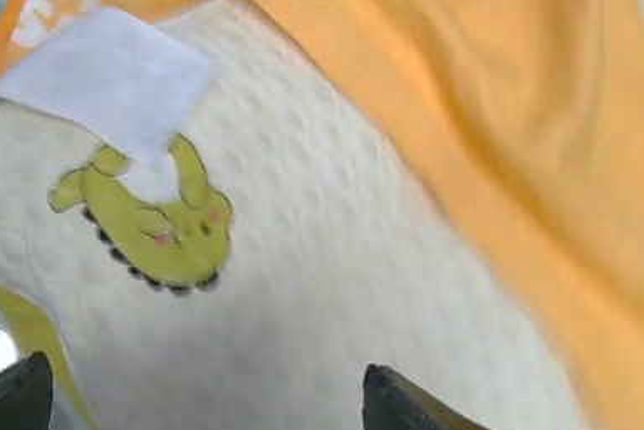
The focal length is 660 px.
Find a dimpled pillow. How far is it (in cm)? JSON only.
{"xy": [252, 313], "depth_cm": 22.7}
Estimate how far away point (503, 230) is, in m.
0.266
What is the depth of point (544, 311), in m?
0.268
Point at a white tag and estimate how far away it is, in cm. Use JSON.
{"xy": [103, 74], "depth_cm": 22.5}
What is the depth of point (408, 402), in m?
0.117
